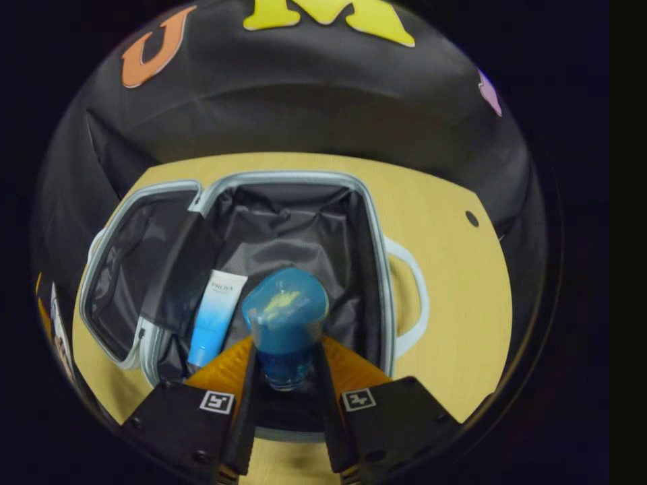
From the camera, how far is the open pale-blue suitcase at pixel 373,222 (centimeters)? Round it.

26 centimeters

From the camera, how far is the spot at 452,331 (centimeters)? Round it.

27 centimeters

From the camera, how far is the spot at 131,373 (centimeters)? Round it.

17 centimeters

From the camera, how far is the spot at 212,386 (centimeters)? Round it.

7 centimeters

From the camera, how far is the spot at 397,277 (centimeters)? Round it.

33 centimeters

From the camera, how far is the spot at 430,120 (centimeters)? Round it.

47 centimeters

